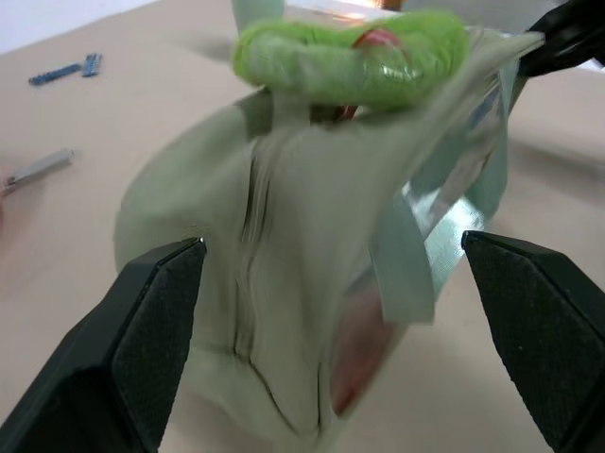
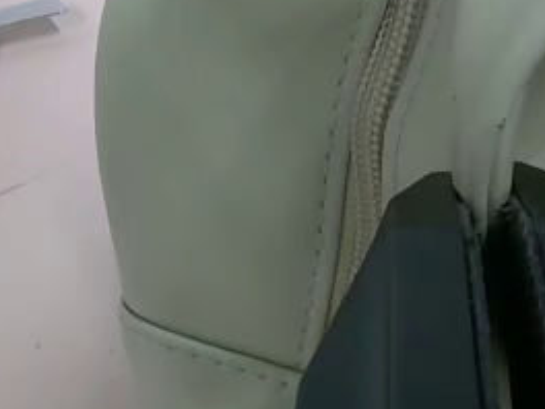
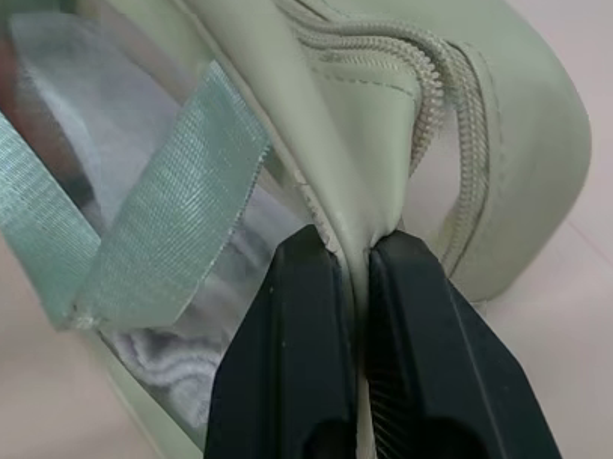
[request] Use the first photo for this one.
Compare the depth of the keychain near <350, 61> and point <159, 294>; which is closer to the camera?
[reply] Point <159, 294>.
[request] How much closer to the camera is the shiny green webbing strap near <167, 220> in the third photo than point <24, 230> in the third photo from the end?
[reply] 16.9 centimeters.
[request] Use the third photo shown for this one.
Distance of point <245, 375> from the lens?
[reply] 6.7 centimeters.
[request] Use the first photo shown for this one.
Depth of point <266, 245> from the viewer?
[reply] 11.3 centimeters.
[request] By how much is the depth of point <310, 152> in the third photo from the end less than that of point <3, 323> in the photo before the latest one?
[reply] 13.7 centimeters.
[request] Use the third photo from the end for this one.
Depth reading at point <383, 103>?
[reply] 11.0 centimeters.
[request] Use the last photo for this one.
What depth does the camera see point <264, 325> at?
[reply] 7.2 centimeters.
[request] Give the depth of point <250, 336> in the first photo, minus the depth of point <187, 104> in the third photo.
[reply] 2.4 centimeters.
